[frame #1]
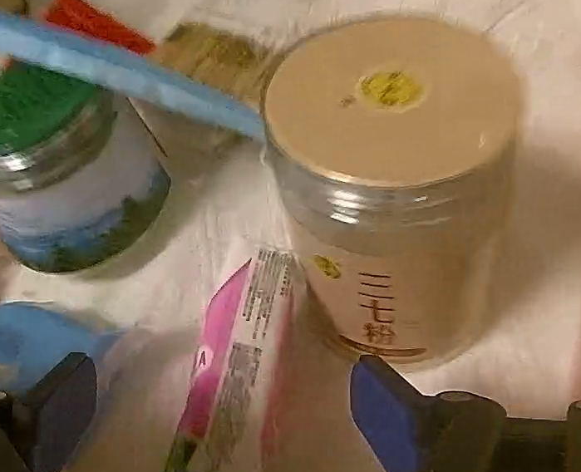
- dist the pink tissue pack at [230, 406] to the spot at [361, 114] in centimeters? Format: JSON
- {"answer_cm": 9.1}
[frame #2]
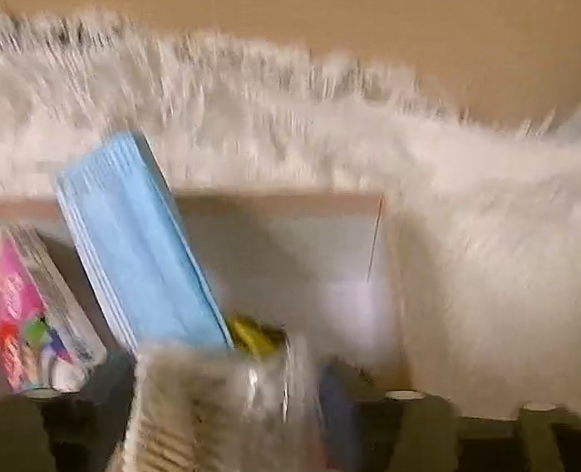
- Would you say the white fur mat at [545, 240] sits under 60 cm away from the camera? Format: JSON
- {"answer": true}
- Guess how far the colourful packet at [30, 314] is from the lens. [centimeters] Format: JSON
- {"answer_cm": 22.7}
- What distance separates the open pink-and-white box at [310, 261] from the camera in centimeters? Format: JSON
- {"answer_cm": 28.6}
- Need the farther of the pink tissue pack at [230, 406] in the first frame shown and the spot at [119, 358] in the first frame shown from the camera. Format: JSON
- {"answer": "spot at [119, 358] in the first frame shown"}
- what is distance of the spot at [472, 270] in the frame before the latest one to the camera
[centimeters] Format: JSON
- {"answer_cm": 19.7}
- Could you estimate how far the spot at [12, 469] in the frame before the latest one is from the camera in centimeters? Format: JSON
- {"answer_cm": 6.9}
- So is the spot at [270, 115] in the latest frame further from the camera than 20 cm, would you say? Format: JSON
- {"answer": true}
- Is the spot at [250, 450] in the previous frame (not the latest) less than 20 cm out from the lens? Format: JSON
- {"answer": true}
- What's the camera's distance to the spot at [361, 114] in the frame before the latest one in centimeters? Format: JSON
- {"answer_cm": 17.2}
